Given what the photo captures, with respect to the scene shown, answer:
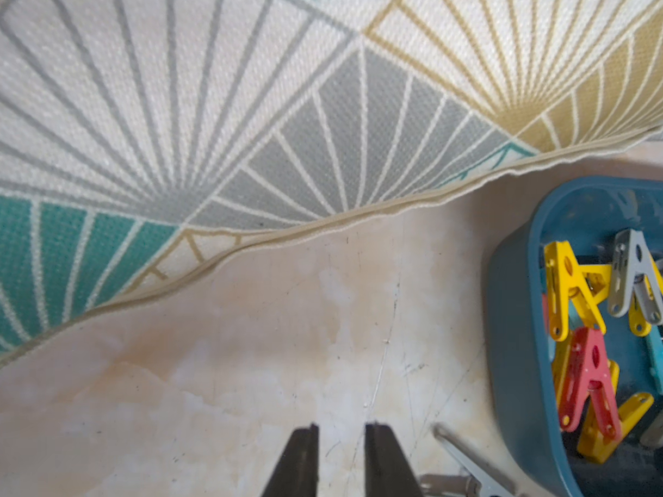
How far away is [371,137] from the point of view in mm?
121

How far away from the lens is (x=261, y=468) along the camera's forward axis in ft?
0.64

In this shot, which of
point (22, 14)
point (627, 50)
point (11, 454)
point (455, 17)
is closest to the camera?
point (22, 14)

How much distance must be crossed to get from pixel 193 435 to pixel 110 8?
181mm

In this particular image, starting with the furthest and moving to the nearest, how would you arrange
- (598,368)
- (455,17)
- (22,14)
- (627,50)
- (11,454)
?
1. (598,368)
2. (11,454)
3. (627,50)
4. (455,17)
5. (22,14)

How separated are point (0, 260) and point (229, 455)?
14.0 cm

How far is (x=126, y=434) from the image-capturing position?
19.1 centimetres

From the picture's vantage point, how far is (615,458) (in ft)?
0.72

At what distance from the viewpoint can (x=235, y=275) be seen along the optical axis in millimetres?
218

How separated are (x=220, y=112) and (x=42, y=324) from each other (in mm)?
85

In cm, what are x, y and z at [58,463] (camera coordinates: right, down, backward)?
(-13.4, 9.8, -18.4)

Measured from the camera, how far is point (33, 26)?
89 millimetres

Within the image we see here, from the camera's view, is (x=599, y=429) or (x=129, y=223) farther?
(x=599, y=429)

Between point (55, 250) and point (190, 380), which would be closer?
point (55, 250)

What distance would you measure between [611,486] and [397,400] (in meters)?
0.13

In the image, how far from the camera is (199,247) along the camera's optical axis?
124mm

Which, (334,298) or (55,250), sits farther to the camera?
(334,298)

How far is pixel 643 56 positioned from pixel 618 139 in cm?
4.7

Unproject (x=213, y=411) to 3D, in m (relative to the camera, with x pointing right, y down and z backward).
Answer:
(-0.063, 0.081, -0.199)

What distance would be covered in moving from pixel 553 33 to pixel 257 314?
183mm

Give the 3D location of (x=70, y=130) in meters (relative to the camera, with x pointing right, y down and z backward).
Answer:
(-0.067, -0.029, -0.095)

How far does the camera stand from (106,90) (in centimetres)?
9.5

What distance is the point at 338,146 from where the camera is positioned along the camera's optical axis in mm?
118
